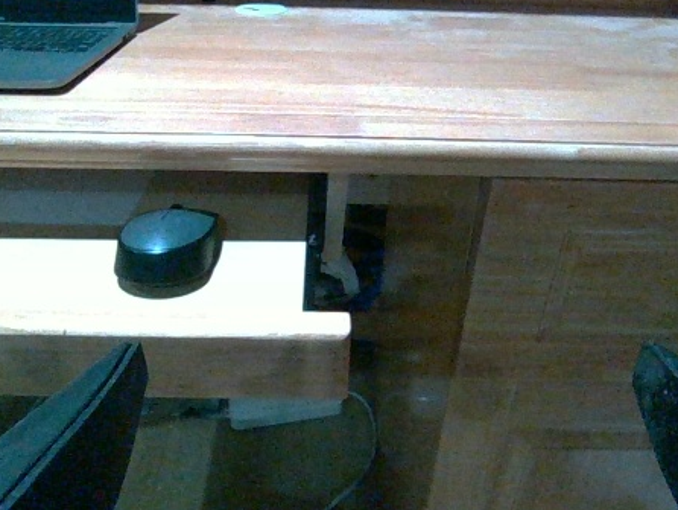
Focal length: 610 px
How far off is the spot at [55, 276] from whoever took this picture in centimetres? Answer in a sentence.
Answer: I'd estimate 37.6 centimetres.
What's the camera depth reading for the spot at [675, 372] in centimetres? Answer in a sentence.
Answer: The camera is 9.1 centimetres from the spot at [675, 372].
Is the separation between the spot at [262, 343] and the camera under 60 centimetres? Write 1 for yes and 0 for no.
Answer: 1
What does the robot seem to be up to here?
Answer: It is facing a wooden desk with its gripper open and empty, but the exact task isn't clear.
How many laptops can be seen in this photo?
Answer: There is one laptop, only partly in view.
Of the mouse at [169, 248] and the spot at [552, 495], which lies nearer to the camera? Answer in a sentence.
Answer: The mouse at [169, 248] sits closer.
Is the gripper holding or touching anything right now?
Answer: No, nothing
